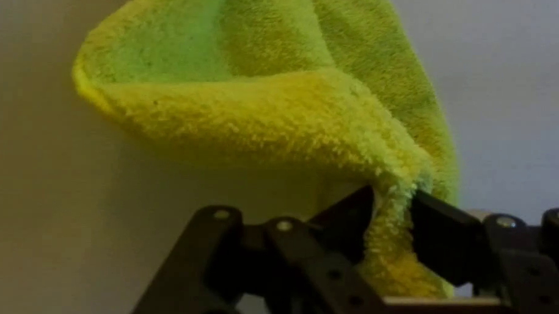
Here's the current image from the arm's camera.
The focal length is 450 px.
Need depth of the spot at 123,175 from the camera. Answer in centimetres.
26
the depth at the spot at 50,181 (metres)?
0.25
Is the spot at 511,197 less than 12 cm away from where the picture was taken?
no
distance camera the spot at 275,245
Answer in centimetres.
11
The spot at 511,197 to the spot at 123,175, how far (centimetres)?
25
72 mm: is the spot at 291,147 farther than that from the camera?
yes
